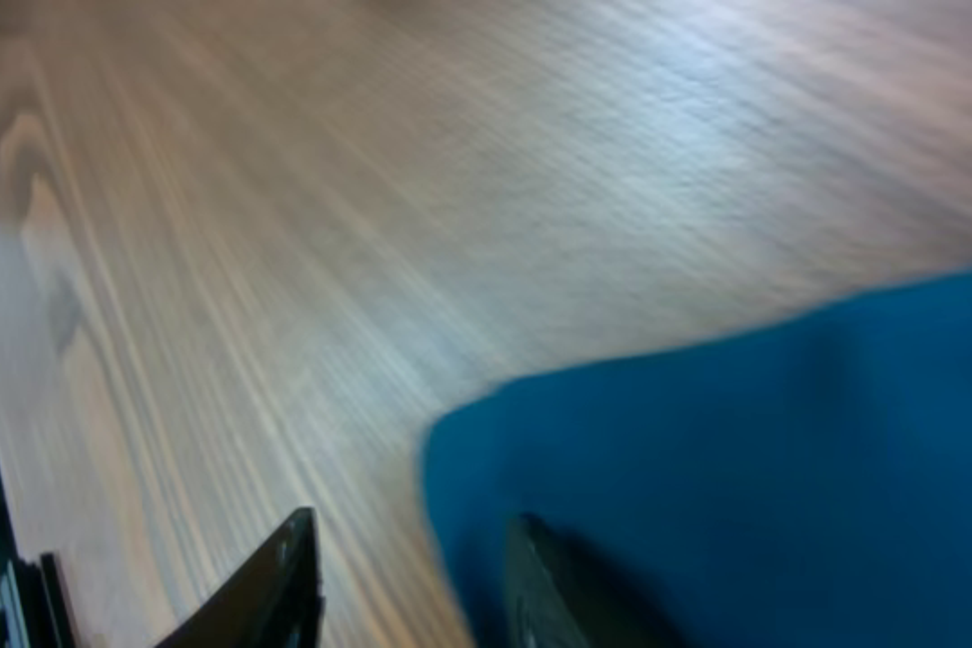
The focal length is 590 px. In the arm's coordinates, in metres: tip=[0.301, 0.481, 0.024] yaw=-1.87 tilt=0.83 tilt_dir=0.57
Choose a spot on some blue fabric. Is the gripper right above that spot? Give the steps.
Blue fabric: at (755, 470)
Going straight down, the gripper lands at: (512, 505)
Gap right in the image ≈ 0.043 m
Gap up in the image ≈ 0.012 m
Image right, in the arm's axes = (cos(yaw), sin(yaw)) = (cos(-1.87), sin(-1.87)) = (-0.295, -0.956)
Image up, in the arm's axes = (-sin(yaw), cos(yaw)) = (0.956, -0.295)
Move = gap right * image right + gap up * image up = 0.043 * (-0.295, -0.956) + 0.012 * (0.956, -0.295) = (-0.001, -0.045) m
Goal = tip + move = (0.301, 0.481) + (-0.001, -0.045) = (0.300, 0.436) m
Distance to move = sqrt((-0.001)^2 + (-0.045)^2) = 0.045 m
Lined up (within 0.02 m)? 0.045 >= 0.02, so no
